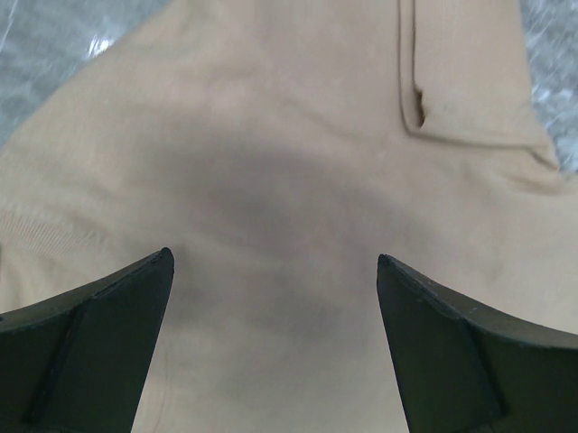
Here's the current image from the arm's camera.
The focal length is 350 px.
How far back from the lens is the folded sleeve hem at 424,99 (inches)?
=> 7.1
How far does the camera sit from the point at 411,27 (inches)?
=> 6.7
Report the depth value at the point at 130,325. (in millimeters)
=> 110
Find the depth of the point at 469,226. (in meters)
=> 0.201
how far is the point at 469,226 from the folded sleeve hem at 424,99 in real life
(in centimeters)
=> 7.7
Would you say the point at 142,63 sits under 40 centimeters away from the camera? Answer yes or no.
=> Yes.
